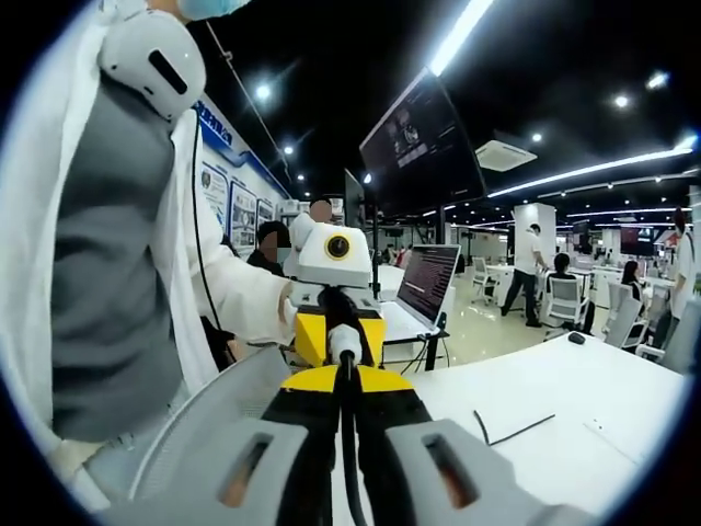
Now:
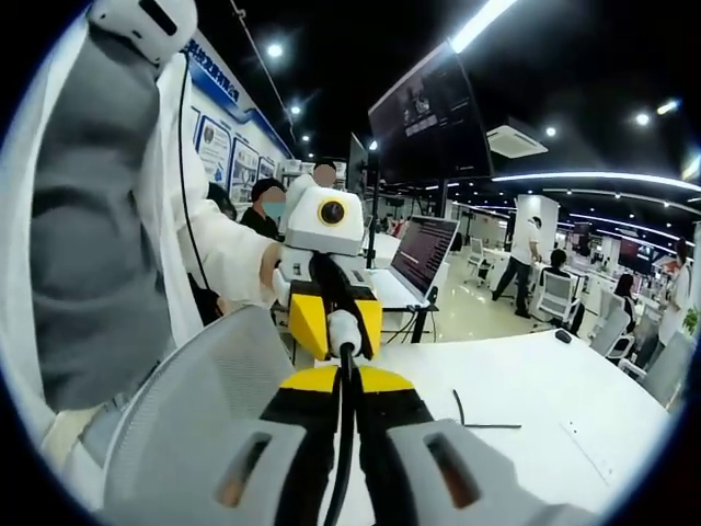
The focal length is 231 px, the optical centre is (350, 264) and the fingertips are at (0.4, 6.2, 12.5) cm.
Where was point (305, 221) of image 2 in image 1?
[313, 257]
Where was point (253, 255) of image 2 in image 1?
[270, 295]
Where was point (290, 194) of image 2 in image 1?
[296, 233]
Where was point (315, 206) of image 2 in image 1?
[322, 242]
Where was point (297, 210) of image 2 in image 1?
[306, 248]
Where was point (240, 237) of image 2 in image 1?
[257, 278]
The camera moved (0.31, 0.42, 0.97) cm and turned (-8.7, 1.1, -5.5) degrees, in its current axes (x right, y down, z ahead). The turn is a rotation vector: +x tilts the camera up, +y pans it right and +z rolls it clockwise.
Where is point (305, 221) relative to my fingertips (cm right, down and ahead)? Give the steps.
Same point in image 1: (313, 257)
Lens distortion: small
Without the rotation = (313, 257) rotated by (8.7, -1.1, 5.5) degrees = (310, 218)
Parallax in x = 310 − 305 = 5 px, too small to triangulate
Depth ≈ 21.9 cm
Right of the camera = (x − centre x) × depth / focal length = (305 − 350) × 21.9 / 231 = -4.3 cm
Down from the camera = (y − centre y) × depth / focal length = (221 − 264) × 21.9 / 231 = -4.1 cm
From the fingertips = (right, down, depth) − fingertips = (-4.3, -4.1, 21.9) − (0.4, 6.2, 12.5) = (-4.7, -10.3, 9.4) cm
Would the fingertips close on that exact spot? no
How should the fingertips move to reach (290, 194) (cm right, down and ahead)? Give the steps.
Same point in image 1: (296, 233)
Lens distortion: small
Without the rotation = (296, 233) rotated by (8.7, -1.1, 5.5) degrees = (294, 191)
Parallax in x = 294 − 290 = 4 px, too small to triangulate
Depth ≈ 23.8 cm
Right of the camera ≈ -6.5 cm
Down from the camera ≈ -7.6 cm
From the fingertips = (right, down, depth) − fingertips = (-6.5, -7.6, 23.8) − (0.4, 6.2, 12.5) = (-6.9, -13.8, 11.3) cm
Would the fingertips close on that exact spot? no
